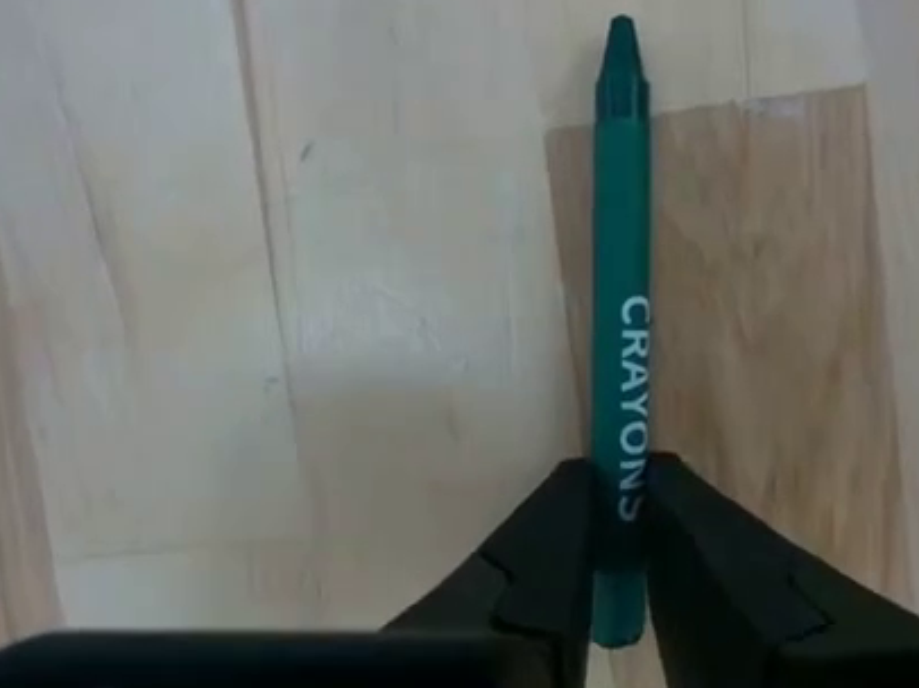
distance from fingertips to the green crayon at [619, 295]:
3.9 centimetres
